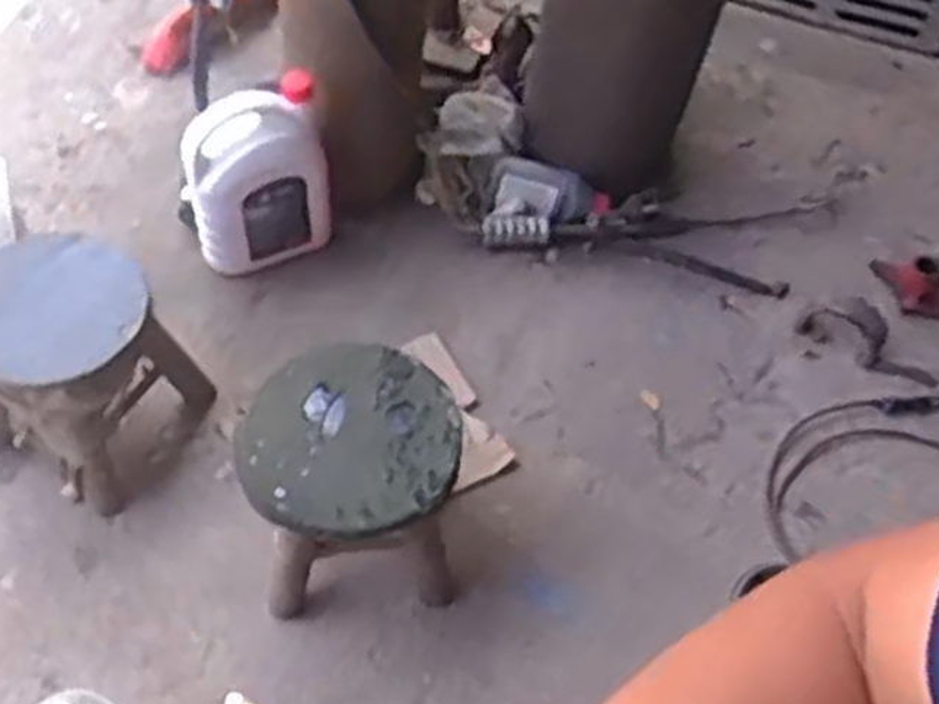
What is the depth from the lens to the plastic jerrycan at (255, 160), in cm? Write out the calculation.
Edges: (254, 87), (254, 272)
True span across the line of sight ≈ 28.3 cm
Span in pixels = 272 − 87 = 185 px
Focal length ≈ 1140 px
Depth = focal length × true span ÷ span in pixels = 1140 × 28.3 ÷ 185 = 174.4 cm
